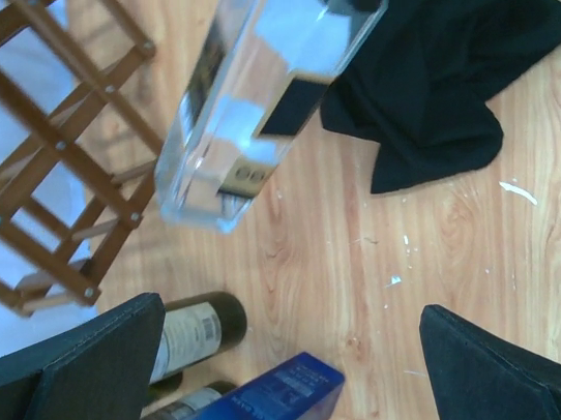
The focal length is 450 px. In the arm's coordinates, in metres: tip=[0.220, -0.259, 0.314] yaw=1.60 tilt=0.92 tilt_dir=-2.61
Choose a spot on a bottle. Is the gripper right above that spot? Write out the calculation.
Bottle: at (283, 42)
Where the gripper would land: (474, 247)
Gap right in the image ≈ -0.049 m
Gap up in the image ≈ 0.113 m
Image right, in the arm's axes = (cos(yaw), sin(yaw)) = (cos(1.60), sin(1.60)) = (-0.029, 1.000)
Image up, in the arm's axes = (-sin(yaw), cos(yaw)) = (-1.000, -0.029)
Move = gap right × image right + gap up × image up = -0.049 × (-0.029, 1.000) + 0.113 × (-1.000, -0.029) = (-0.112, -0.052) m
Target = tip + move = (0.220, -0.259) + (-0.112, -0.052) = (0.108, -0.311) m
Length of the move = √((-0.112)² + (-0.052)²) = 0.123 m
Lined up (within 0.02 m)? 0.123 ≥ 0.02, so no
